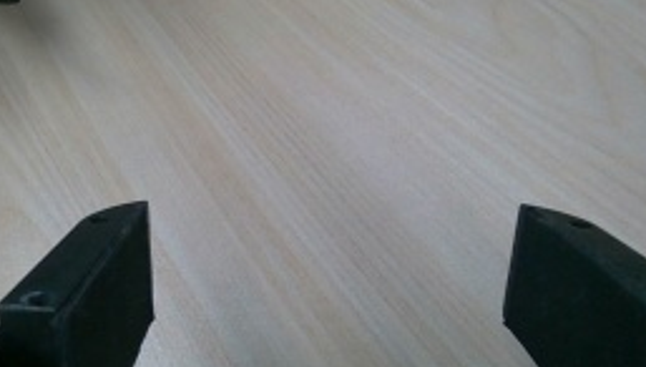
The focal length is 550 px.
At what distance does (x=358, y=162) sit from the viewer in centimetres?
16.3

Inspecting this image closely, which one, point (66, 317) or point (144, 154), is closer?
point (66, 317)

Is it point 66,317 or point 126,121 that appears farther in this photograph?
point 126,121

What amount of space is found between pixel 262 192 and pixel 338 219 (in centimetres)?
2.4

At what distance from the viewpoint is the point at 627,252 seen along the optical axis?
8.2 cm

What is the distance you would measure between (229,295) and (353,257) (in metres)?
0.03

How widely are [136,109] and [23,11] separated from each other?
8.4 cm

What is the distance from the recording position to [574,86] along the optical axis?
0.17 m

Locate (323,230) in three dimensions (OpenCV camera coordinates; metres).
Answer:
(0.000, 0.013, 0.151)

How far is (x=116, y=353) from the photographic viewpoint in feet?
0.26

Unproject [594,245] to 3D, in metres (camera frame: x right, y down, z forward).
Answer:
(0.040, 0.009, 0.084)

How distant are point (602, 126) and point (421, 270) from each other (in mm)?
71

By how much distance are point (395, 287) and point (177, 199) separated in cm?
6.8

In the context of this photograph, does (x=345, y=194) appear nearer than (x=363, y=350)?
No

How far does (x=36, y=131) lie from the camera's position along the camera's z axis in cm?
17.8

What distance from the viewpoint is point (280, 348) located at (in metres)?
0.13

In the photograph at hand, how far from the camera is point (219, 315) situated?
13.8 cm

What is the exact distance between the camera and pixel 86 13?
0.696 feet

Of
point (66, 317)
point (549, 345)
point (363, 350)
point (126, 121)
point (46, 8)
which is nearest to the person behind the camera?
point (66, 317)

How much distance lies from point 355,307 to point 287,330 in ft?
0.06

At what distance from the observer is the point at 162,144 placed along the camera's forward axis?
0.562ft

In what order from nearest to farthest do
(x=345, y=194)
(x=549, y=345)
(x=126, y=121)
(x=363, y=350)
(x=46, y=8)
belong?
(x=549, y=345) < (x=363, y=350) < (x=345, y=194) < (x=126, y=121) < (x=46, y=8)

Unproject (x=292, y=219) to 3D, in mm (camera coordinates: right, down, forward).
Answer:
(-9, 10, 153)
